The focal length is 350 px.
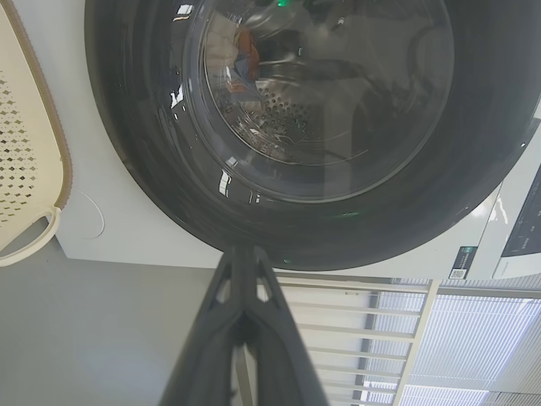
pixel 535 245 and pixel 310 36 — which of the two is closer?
pixel 310 36

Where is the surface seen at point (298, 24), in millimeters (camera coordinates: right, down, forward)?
(31, -197, 376)

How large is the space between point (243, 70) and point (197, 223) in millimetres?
198

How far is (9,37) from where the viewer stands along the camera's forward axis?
0.354 m

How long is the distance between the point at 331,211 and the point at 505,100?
21.6 centimetres

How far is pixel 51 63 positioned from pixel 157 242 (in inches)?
11.01

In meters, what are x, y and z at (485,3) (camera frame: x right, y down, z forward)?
(0.189, -0.175, 0.302)

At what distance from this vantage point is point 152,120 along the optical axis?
1.263ft

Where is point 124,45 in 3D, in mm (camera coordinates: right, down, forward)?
(-150, -162, 343)

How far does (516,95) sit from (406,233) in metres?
0.184

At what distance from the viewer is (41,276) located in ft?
1.807

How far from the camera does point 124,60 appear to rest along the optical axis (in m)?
0.349

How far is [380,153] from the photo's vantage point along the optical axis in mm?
416

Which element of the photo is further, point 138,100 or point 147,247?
point 147,247

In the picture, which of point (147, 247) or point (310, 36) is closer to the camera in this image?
point (310, 36)

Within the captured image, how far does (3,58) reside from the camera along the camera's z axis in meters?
0.366

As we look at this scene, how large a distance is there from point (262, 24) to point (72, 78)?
9.20 inches

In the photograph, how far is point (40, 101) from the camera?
39.7cm

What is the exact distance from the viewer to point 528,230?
0.479 meters

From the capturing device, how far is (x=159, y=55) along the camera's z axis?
0.361 meters

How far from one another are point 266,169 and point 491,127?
0.256 metres
